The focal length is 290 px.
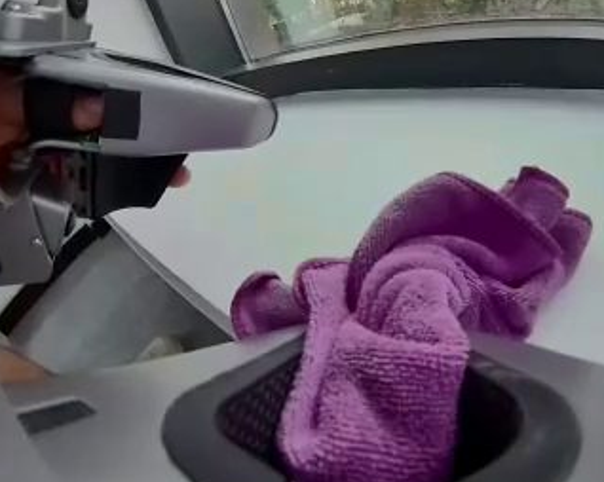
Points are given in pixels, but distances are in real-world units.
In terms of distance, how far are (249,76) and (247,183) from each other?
0.904 feet

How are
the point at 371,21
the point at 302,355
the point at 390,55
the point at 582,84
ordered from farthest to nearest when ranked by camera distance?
the point at 371,21 > the point at 390,55 > the point at 582,84 > the point at 302,355

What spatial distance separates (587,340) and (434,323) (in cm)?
7.5

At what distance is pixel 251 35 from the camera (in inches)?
18.99

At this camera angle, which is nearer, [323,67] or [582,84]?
[582,84]

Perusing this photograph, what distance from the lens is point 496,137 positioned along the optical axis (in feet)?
0.557

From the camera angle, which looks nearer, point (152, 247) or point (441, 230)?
point (441, 230)

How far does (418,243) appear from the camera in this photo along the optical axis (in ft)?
0.344

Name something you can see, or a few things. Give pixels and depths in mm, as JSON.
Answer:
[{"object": "cloth", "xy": [409, 323], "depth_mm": 81}]

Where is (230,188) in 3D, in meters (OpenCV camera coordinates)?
(-0.067, -0.047, 0.272)

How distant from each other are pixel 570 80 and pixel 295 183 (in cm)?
26.8

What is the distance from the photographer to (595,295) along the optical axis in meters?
0.086

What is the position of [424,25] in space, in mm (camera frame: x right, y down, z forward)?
(145, -272, 275)

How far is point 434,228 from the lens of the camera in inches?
4.18

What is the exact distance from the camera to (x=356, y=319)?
9.8 centimetres

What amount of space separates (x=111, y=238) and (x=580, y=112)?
5.090 ft

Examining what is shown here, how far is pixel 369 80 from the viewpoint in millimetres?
302

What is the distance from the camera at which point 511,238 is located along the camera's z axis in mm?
94
